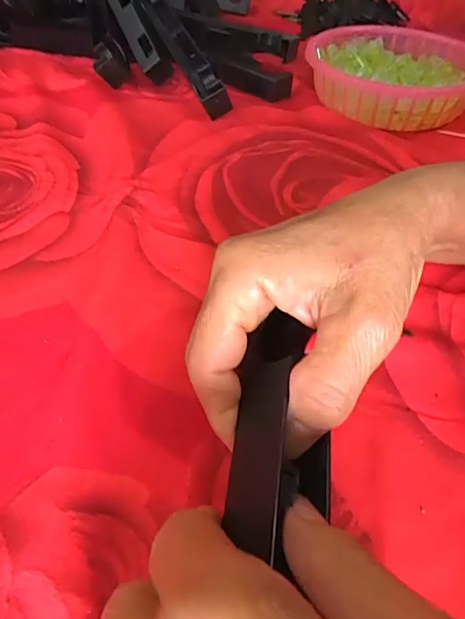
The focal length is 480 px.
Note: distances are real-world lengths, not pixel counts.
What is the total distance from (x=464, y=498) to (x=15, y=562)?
0.579 feet

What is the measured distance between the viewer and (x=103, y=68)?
0.443m

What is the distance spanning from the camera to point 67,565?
0.177 meters

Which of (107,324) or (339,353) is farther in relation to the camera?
(107,324)

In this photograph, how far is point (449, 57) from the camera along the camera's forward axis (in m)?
0.473

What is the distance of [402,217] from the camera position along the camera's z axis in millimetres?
189

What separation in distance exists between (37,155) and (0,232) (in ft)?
0.311

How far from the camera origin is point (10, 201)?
333mm

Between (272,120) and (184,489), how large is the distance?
35.4 cm

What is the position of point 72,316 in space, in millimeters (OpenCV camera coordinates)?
(-86, 3, 256)

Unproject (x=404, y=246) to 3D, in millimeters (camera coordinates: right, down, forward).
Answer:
(66, -24, 184)

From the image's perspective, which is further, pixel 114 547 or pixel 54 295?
pixel 54 295

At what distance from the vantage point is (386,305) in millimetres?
174

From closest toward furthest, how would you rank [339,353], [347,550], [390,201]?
[347,550]
[339,353]
[390,201]

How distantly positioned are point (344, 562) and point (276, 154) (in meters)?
0.332

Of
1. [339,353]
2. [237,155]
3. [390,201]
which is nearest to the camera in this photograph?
[339,353]

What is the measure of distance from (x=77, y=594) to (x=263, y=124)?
1.266 feet

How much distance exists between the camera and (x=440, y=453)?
0.218 m

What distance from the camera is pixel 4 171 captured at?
1.177 feet

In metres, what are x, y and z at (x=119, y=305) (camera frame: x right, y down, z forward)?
(-0.062, -0.002, 0.260)

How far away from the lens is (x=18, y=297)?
27.1 cm

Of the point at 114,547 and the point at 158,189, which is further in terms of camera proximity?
the point at 158,189

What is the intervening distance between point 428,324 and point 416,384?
0.045 metres
